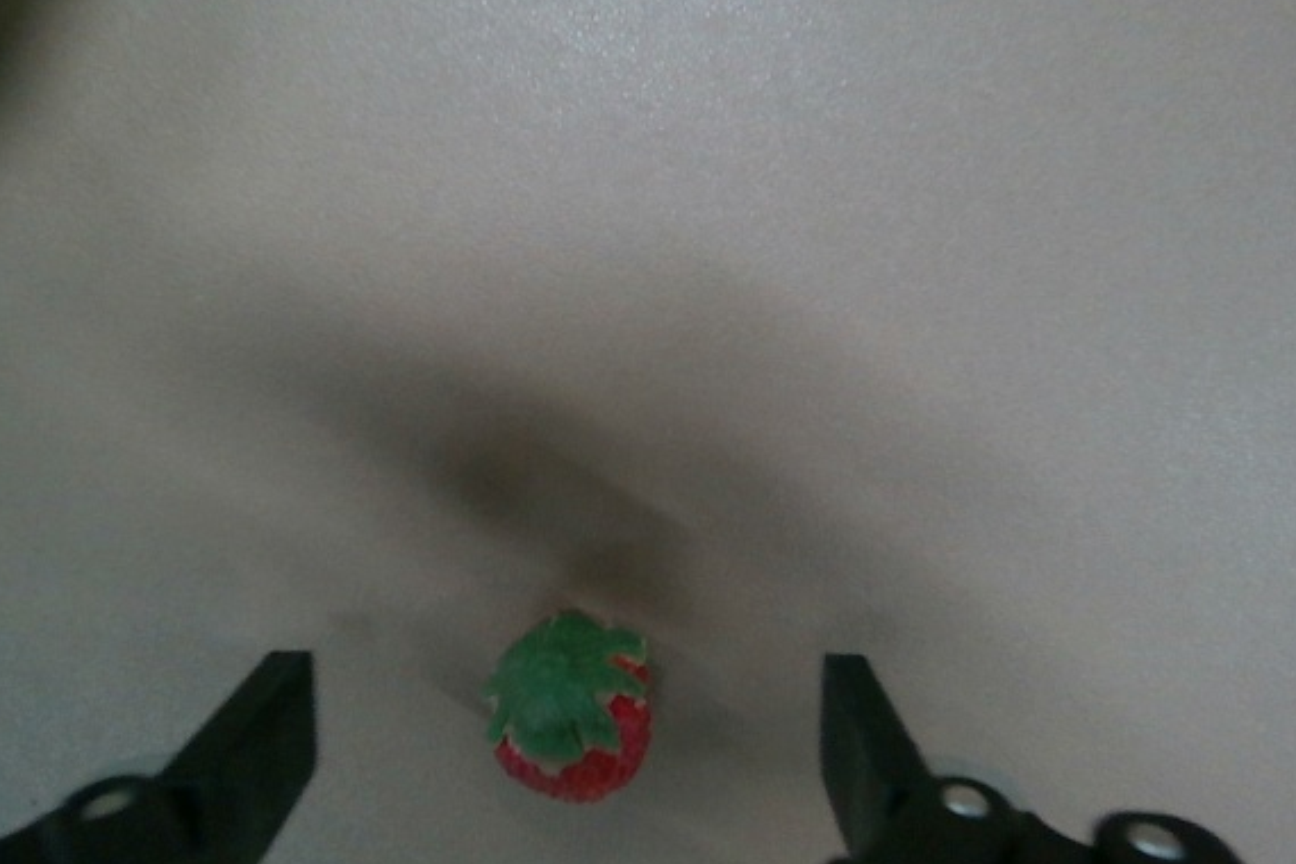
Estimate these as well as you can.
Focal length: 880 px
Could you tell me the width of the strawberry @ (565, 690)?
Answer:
2.8 cm
